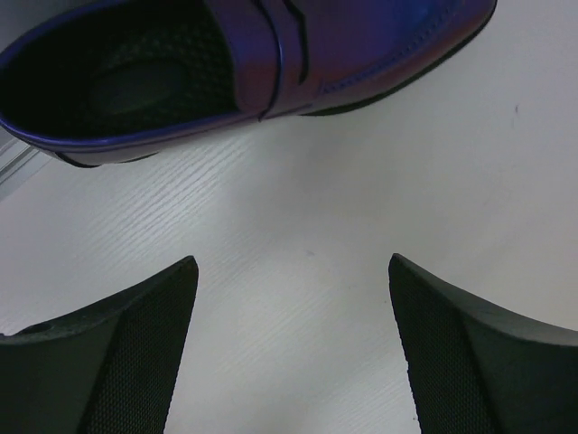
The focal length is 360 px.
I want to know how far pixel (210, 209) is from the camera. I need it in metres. 0.278 m
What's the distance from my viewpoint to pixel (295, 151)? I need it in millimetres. 276 mm
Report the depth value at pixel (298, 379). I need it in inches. 12.3 in
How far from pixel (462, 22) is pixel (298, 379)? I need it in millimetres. 299 mm
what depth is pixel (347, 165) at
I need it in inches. 11.1 in
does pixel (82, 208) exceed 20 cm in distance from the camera yes
